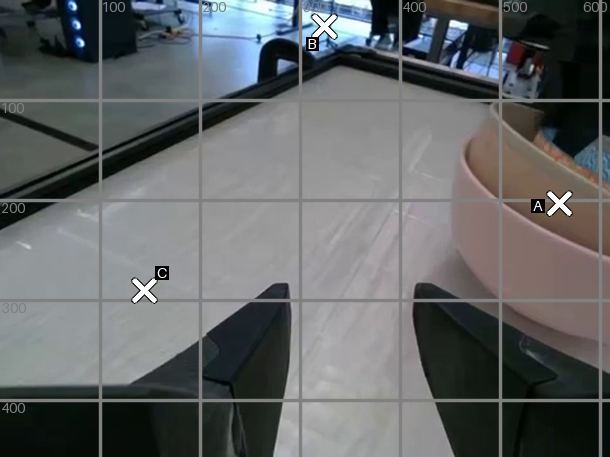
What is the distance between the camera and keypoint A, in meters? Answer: 0.199 m
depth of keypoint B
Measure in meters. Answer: 4.611 m
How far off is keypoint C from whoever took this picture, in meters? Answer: 0.267 m
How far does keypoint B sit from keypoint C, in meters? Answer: 4.929 m
